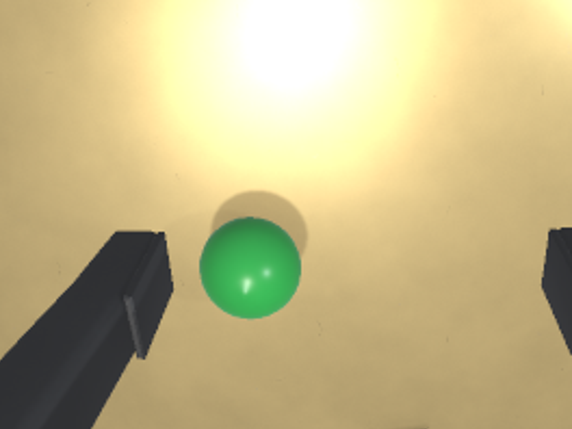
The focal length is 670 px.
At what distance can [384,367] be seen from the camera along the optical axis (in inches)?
16.41

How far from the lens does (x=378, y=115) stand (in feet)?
1.13

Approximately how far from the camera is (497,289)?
1.271ft

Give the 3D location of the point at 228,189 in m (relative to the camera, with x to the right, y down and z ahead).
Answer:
(-0.032, -0.014, 0.369)

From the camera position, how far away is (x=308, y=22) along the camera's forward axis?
0.33 meters

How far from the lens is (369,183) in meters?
0.36

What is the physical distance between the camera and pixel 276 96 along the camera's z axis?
344mm

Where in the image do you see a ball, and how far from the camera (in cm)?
(250, 267), 33.1 cm

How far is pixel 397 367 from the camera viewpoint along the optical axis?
416mm

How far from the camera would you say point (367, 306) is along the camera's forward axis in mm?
397
